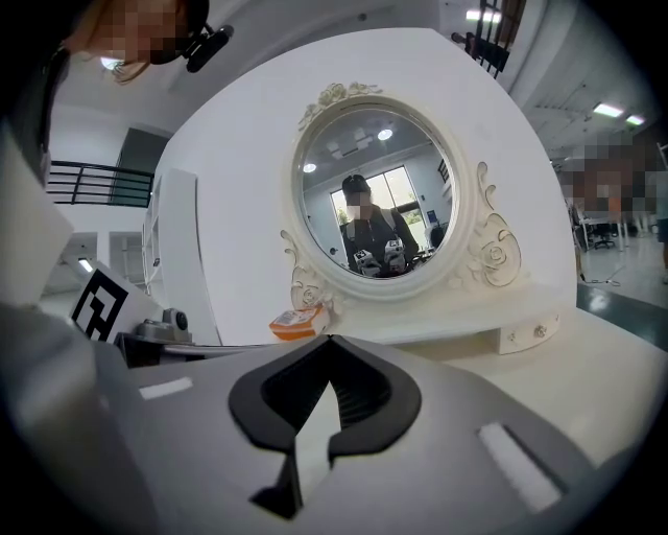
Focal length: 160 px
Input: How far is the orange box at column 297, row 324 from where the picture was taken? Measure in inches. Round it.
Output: Approximately 15 in.
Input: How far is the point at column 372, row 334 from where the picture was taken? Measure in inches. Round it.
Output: Approximately 13 in.
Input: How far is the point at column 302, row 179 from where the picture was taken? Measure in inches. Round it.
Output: Approximately 19 in.
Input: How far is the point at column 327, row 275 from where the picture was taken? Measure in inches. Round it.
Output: Approximately 17 in.
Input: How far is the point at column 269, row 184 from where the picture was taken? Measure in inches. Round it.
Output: Approximately 21 in.
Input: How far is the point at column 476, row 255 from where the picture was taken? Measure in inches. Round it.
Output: Approximately 12 in.
